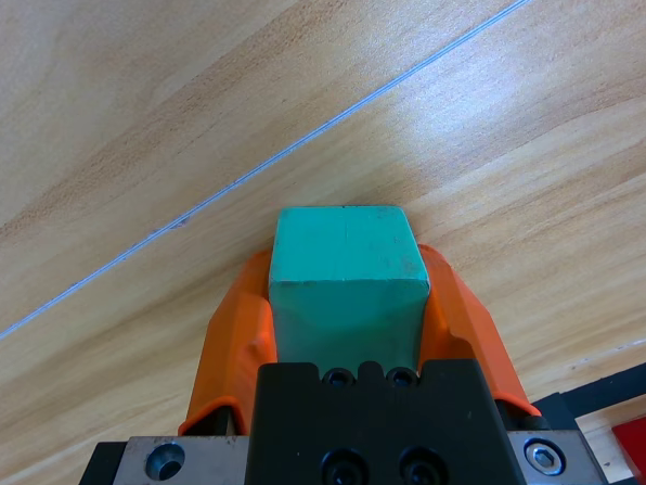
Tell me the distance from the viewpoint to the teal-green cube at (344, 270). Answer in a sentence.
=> The teal-green cube at (344, 270) appears at a camera distance of 10.9 centimetres.
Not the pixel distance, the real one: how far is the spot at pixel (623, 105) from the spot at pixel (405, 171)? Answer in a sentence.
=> The vector from the spot at pixel (623, 105) to the spot at pixel (405, 171) has a length of 6.4 centimetres.
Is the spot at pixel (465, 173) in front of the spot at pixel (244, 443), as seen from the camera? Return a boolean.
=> False
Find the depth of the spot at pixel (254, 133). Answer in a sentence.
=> The spot at pixel (254, 133) lies at roughly 12.7 centimetres from the camera.
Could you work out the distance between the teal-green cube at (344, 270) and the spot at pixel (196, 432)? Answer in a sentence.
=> A straight line from the teal-green cube at (344, 270) to the spot at pixel (196, 432) would be 5.0 centimetres long.
